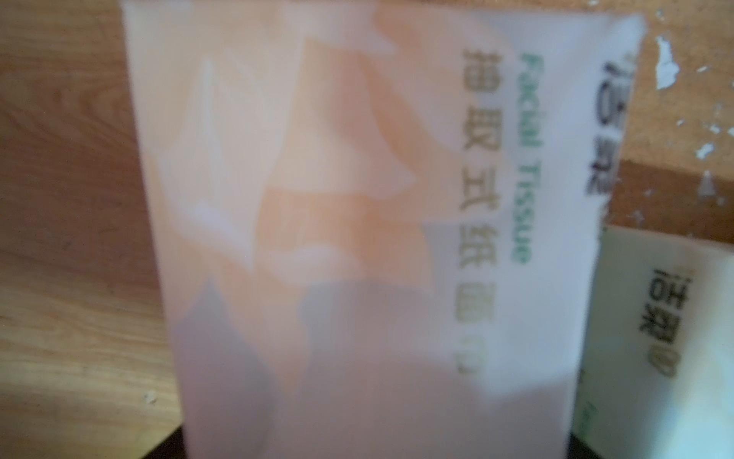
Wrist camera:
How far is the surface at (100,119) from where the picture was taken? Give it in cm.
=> 9.4 centimetres
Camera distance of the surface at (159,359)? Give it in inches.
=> 4.2 inches
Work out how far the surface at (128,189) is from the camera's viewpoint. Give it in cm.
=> 9.8 centimetres
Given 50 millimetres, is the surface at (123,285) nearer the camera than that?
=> no
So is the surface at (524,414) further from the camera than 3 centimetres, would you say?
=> yes
